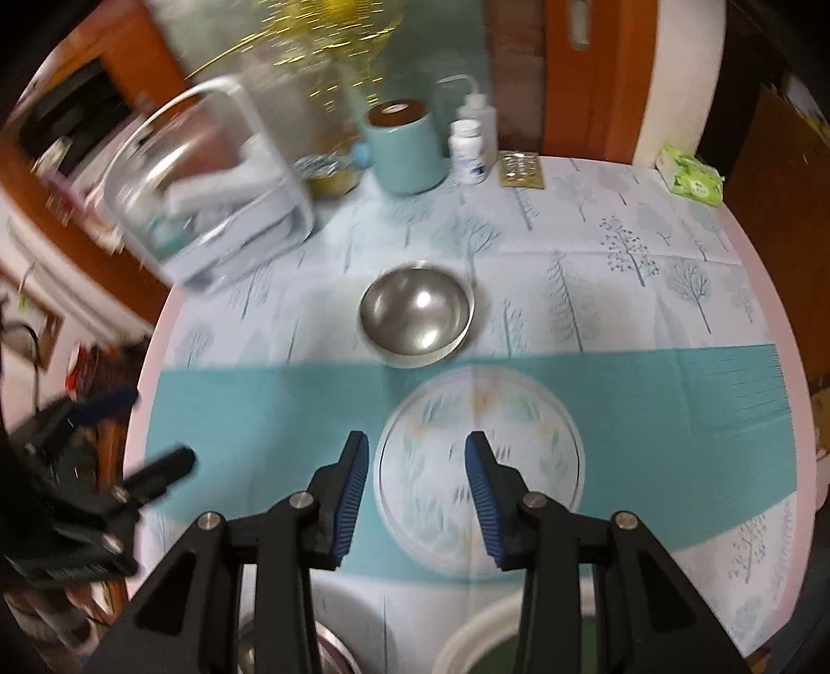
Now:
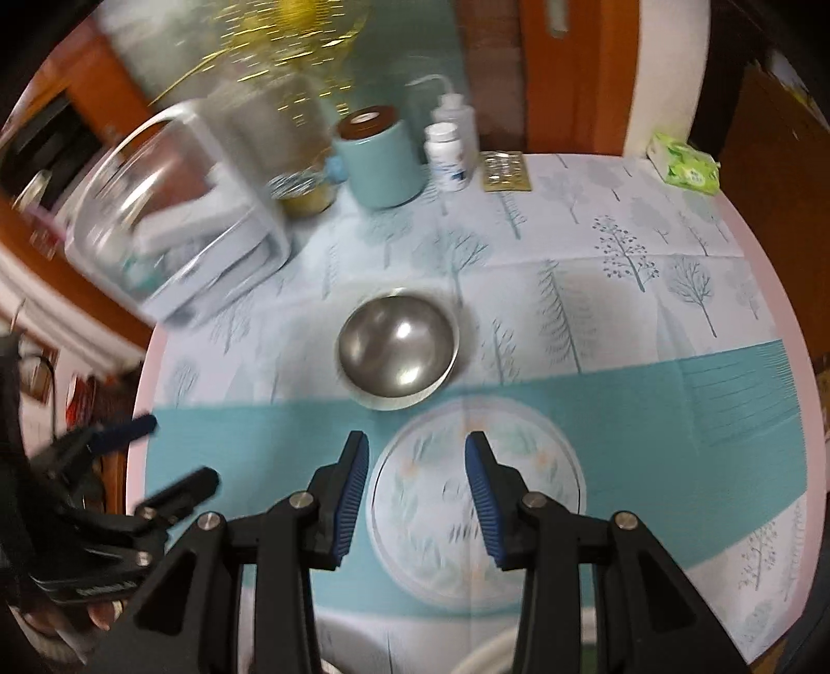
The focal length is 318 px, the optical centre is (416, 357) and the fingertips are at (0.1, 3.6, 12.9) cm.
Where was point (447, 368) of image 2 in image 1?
[461, 336]
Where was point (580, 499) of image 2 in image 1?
[580, 467]
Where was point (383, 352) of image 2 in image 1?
[403, 316]
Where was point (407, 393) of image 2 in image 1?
[423, 353]
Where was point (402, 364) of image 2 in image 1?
[420, 327]
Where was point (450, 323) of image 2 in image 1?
[466, 296]
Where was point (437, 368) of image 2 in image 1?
[452, 335]
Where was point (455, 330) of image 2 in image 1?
[470, 303]
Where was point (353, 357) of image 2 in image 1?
[374, 318]
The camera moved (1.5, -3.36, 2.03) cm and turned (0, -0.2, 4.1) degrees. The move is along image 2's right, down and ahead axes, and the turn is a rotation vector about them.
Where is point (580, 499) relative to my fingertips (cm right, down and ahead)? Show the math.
In image 1: (580, 467)
Lens distortion: too large to triangulate
Depth ≈ 24.0 cm
Right of the camera ≈ 15.0 cm
Down from the camera ≈ 12.9 cm
From the fingertips = (right, down, depth) - fingertips = (15.0, 12.9, 24.0) - (0.1, 3.6, 12.9) = (14.9, 9.3, 11.1) cm
If I closed now, would that point be between the fingertips? no
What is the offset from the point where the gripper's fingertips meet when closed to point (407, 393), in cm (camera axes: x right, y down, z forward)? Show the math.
In image 1: (423, 353)
Lens distortion: small
With the camera's turn undone = (423, 353) rotated by (0, 0.2, -4.1) degrees = (424, 352)
Disparity in y = 352 - 393 = -41 px
Pixels from centre = 352 - 357 = -5 px
Depth = (focal length * move down - pixels from centre * move ahead) / disparity = (318 * (-3.36) - (-5) * 2.03) / (-41) = (-1068.48 - (-10.15)) / (-41) = -1058.33 / (-41) = 25.8 cm
Right of the camera = (x - centre x) * depth / focal length = (407 - 416) * 25.8 / 318 = -0.7 cm
Down from the camera = (y - centre y) * depth / focal length = (393 - 357) * 25.8 / 318 = 2.9 cm
From the fingertips = (right, down, depth) - fingertips = (-0.7, 2.9, 25.8) - (0.1, 3.6, 12.9) = (-0.8, -0.7, 12.9) cm
If I closed now, would that point be between the fingertips? no
